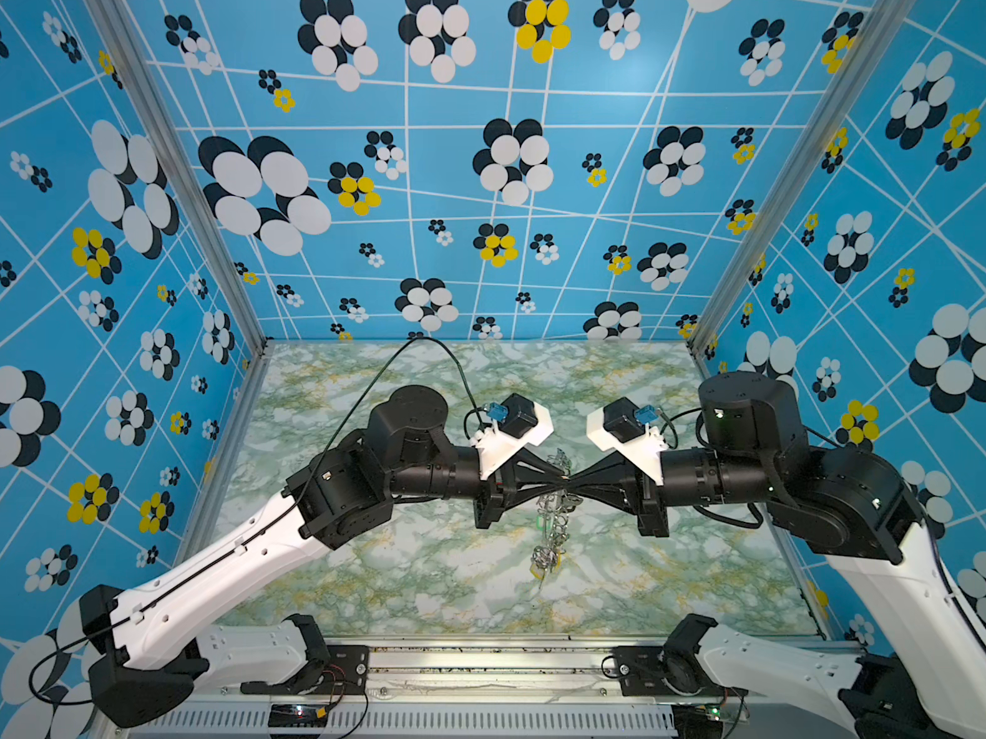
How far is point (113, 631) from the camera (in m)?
0.388
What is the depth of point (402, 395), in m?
0.435
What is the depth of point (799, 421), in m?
0.396
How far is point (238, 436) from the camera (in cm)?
106.3
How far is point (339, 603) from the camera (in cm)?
82.1
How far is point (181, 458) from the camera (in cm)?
93.0
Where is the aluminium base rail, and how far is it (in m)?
(415, 690), 0.734 m
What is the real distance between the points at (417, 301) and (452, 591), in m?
0.683
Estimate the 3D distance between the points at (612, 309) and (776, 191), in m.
0.402
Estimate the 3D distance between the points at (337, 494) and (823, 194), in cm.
101.1
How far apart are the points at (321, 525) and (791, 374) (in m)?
0.973
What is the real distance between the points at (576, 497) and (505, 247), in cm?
68.1
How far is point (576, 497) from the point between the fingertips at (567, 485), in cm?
2.2
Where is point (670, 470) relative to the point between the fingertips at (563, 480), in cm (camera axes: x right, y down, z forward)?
9.0, -2.4, -6.6
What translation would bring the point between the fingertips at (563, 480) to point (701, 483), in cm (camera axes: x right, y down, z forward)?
11.3, -1.4, -8.0
